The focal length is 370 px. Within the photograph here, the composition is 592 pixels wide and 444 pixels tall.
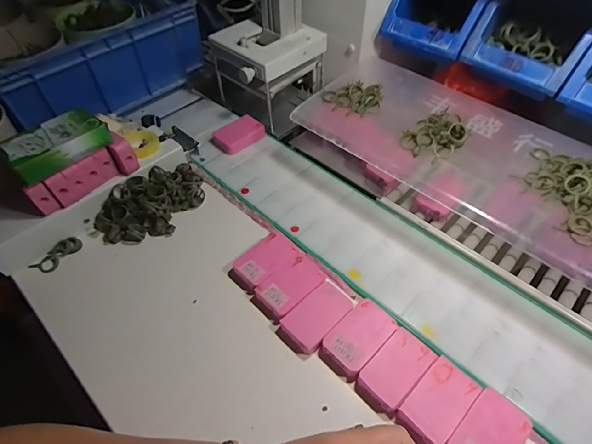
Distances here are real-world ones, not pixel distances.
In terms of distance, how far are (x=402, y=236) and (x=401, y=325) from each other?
121 mm

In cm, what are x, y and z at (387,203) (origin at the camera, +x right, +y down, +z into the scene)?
(12.4, -2.4, 49.1)

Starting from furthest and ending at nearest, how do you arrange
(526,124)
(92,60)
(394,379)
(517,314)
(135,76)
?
1. (135,76)
2. (92,60)
3. (526,124)
4. (517,314)
5. (394,379)

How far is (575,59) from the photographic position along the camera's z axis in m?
0.401

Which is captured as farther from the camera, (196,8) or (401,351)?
(196,8)

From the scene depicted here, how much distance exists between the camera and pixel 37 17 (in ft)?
1.857

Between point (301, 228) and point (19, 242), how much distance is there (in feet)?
1.047

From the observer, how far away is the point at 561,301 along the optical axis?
15.68 inches

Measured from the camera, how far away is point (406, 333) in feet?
1.170

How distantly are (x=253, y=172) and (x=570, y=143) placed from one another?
0.383 meters

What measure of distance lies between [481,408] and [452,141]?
26.6 centimetres

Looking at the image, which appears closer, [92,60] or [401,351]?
[401,351]

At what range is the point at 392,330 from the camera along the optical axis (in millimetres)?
359

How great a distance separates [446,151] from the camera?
40.0 cm

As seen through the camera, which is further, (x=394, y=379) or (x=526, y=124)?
(x=526, y=124)

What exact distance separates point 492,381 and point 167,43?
656 mm

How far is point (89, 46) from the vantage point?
0.527 m

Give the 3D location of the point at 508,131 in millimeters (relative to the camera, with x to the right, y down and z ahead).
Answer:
(245, -103, 420)

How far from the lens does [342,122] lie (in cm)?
44.8

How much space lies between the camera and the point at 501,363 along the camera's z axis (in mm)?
345

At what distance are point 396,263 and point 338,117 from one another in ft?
0.622

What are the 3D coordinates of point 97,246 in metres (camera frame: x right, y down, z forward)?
(-0.245, 0.031, 0.458)

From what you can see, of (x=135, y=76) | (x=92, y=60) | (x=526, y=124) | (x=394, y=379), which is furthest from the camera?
(x=135, y=76)
